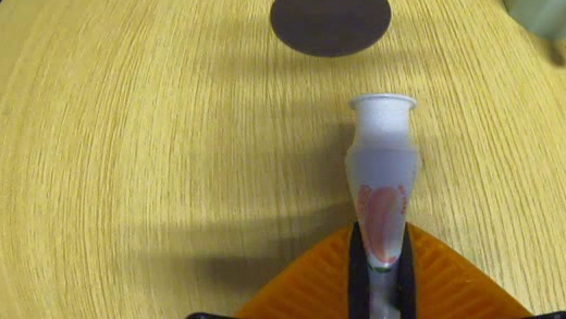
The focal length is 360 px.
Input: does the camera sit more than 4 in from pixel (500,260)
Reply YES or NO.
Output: YES.
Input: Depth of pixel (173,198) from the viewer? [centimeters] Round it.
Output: It's roughly 24 cm from the lens.
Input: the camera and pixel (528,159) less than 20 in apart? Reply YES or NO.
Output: YES.
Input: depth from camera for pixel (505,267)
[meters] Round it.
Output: 0.18 m.
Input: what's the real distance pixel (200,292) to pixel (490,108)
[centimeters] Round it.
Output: ~25 cm
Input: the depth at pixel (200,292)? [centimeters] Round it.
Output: I'd estimate 21 cm.
